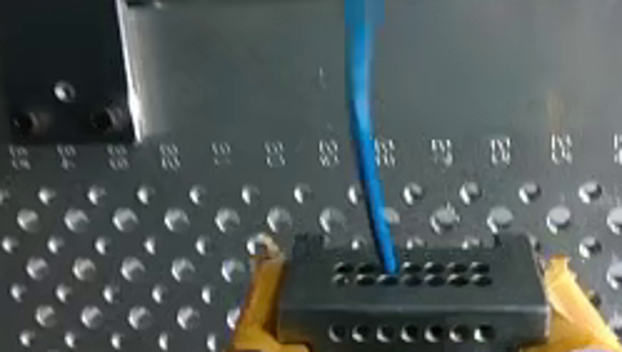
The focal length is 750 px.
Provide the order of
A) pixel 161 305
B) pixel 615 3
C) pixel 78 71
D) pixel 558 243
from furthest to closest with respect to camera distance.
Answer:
pixel 161 305
pixel 78 71
pixel 558 243
pixel 615 3

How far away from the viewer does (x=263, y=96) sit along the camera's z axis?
266mm

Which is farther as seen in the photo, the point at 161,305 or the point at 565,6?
the point at 161,305

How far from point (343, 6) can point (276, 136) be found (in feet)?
0.169

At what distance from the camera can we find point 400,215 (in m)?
0.263

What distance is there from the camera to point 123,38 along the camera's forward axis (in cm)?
27.0

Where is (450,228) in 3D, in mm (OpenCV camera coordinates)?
(49, 18, 259)

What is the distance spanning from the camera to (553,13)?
0.232 m

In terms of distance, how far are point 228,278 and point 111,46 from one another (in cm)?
9.3

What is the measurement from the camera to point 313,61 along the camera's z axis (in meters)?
0.258

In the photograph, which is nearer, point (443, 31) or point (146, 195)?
point (443, 31)

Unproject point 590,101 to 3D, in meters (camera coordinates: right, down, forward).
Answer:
(0.090, -0.024, 0.236)

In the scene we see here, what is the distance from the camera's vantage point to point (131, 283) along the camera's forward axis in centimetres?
29.9

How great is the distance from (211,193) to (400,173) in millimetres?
71

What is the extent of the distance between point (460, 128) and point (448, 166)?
1.4 cm

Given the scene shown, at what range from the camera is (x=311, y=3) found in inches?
9.97

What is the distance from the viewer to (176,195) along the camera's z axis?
28.5cm

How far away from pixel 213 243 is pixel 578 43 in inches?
5.84

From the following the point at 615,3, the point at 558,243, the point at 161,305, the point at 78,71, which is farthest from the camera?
the point at 161,305

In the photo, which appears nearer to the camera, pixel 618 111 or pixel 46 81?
pixel 618 111

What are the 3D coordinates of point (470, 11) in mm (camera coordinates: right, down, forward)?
(52, -53, 239)

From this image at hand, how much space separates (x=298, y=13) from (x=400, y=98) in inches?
1.76

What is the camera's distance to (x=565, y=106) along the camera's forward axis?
0.238 m
